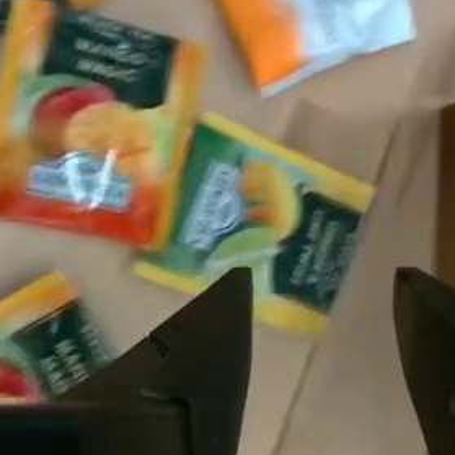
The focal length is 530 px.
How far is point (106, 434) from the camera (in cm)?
3.9
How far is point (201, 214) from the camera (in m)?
0.20
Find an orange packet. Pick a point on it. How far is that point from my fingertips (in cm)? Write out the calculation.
Where the fingertips would meet: pixel (336, 298), depth ≈ 10.9 cm
Orange packet: pixel (93, 111), depth ≈ 18.3 cm
Forward = object depth - fingertip depth = 18.3 - 10.9 = 7.4 cm
Right of the fingertips ≈ -7.7 cm
Down from the fingertips ≈ -5.2 cm
Straight-line distance = sqrt(forward^2 + right^2 + down^2) = sqrt(7.4^2 + (-7.7)^2 + (-5.2)^2) = 11.9 cm
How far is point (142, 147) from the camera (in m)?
0.19
